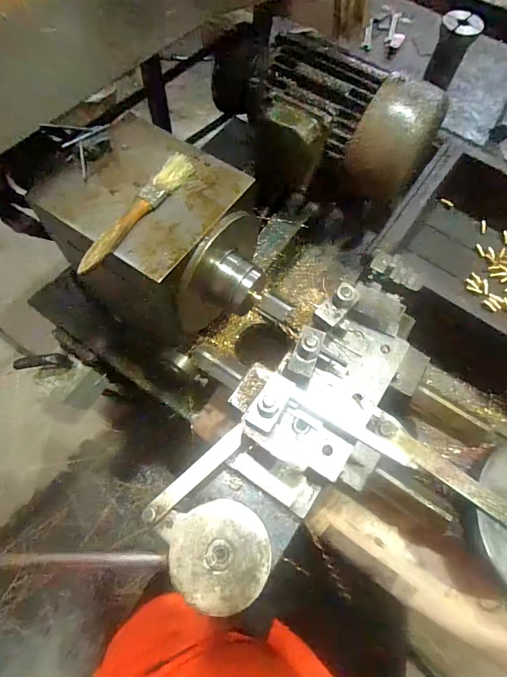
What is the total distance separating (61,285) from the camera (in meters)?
0.638

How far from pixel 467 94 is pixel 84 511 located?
1458 millimetres

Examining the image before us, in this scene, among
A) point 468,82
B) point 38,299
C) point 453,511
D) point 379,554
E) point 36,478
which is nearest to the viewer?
point 453,511

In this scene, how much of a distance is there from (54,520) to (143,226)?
1.162 metres

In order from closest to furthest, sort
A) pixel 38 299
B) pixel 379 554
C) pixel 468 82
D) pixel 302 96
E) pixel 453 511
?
pixel 453 511, pixel 379 554, pixel 302 96, pixel 38 299, pixel 468 82

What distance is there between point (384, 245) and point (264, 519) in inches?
16.29

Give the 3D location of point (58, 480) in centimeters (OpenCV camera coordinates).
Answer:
(-62.8, 45.8, 122.6)

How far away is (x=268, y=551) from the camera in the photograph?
0.368m

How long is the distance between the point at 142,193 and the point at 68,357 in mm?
429

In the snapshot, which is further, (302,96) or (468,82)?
(468,82)

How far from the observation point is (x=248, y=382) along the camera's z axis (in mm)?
466

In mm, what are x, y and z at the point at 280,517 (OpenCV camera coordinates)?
(28, 191, 406)

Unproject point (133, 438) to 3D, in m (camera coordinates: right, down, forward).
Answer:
(-0.410, 0.340, 1.295)

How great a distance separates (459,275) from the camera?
2.207 ft

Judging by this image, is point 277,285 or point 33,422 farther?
point 33,422

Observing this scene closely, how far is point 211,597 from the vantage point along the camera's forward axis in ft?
1.155

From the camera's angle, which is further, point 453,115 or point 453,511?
point 453,115

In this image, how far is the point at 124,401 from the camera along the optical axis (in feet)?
4.330

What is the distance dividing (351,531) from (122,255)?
451 millimetres

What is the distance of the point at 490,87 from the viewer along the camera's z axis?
2.487 feet

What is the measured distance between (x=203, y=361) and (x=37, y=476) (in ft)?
3.432

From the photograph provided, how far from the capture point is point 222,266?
0.405 m

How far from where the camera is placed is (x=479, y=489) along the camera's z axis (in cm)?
41.3
